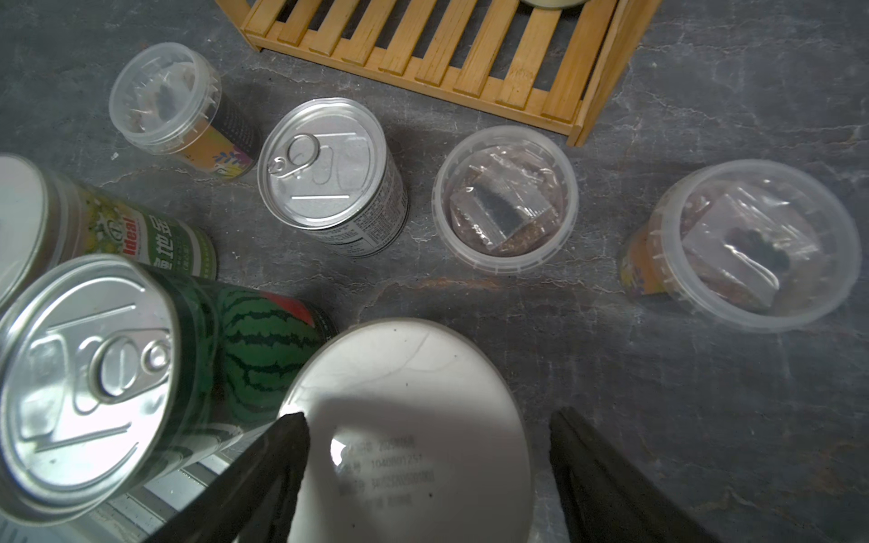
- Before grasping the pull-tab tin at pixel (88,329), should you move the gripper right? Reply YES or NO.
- NO
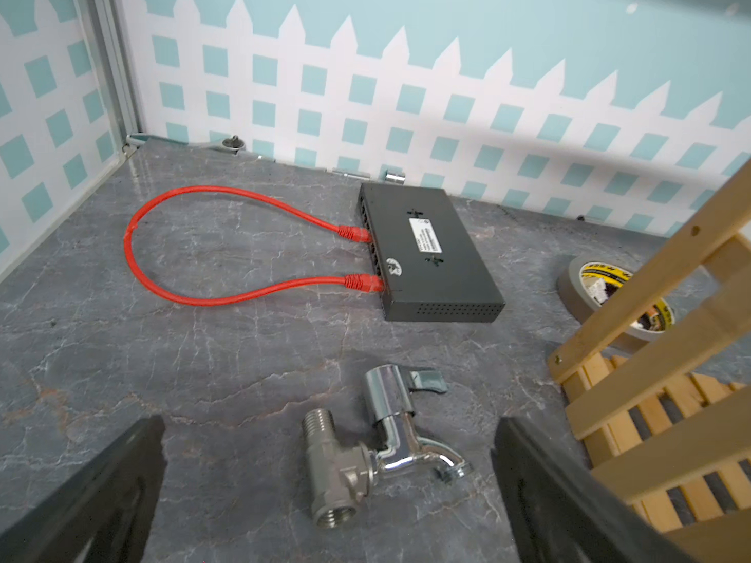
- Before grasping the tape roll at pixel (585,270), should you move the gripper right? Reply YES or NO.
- YES
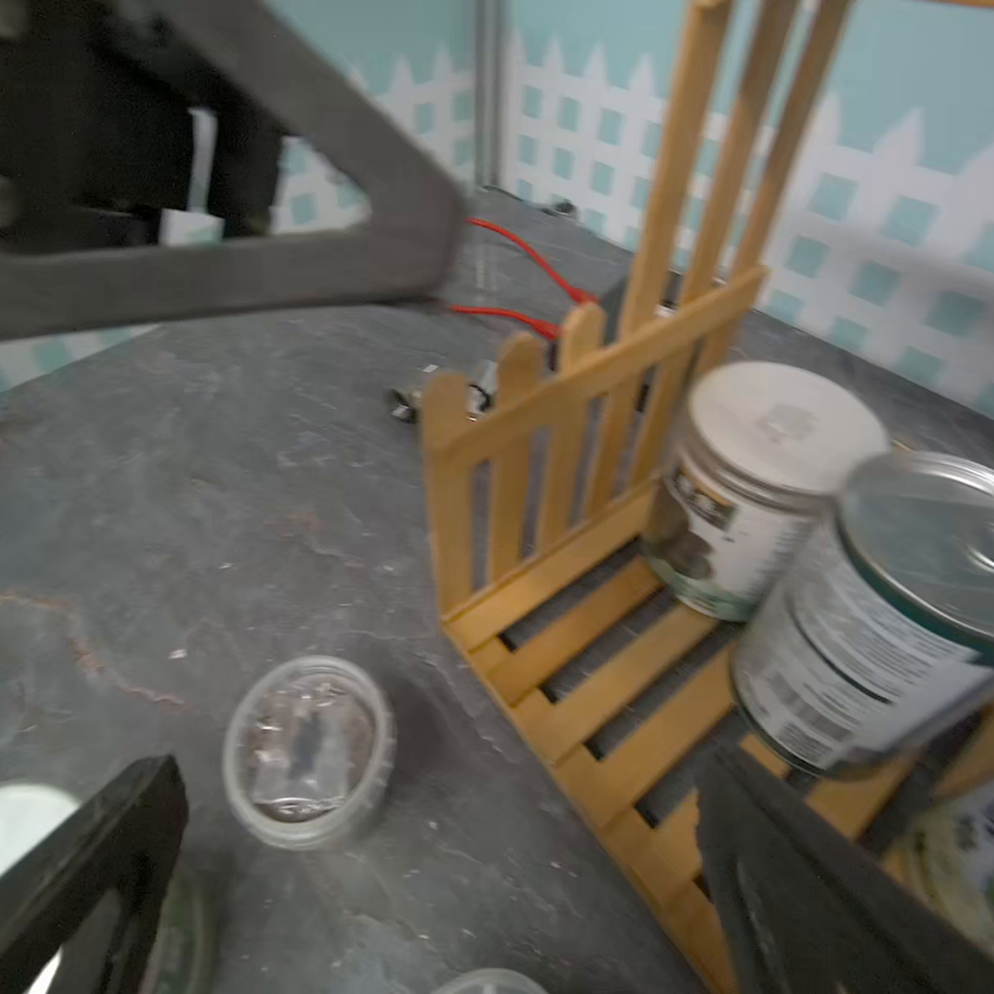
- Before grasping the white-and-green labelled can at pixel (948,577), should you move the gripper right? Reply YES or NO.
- YES
